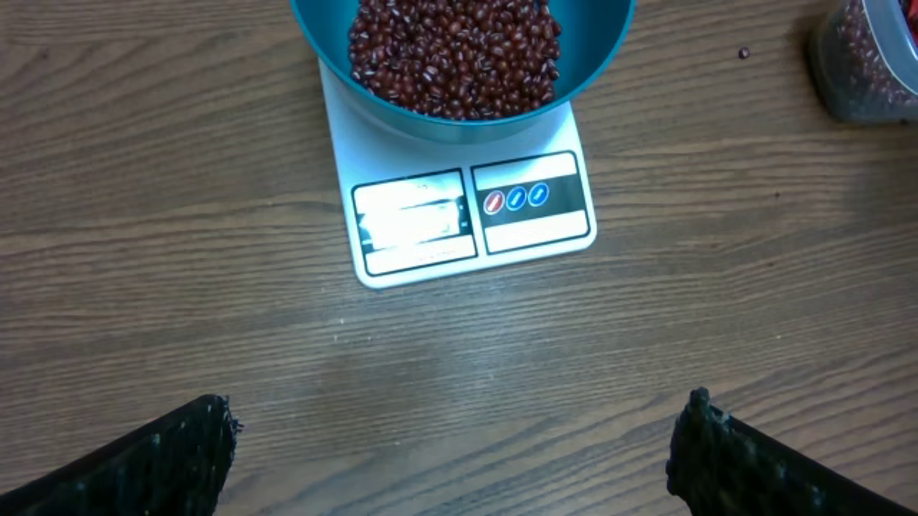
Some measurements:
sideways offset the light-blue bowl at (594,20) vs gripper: right: 7.4 centimeters
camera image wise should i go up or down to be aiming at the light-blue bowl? up
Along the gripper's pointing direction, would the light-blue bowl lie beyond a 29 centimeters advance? no
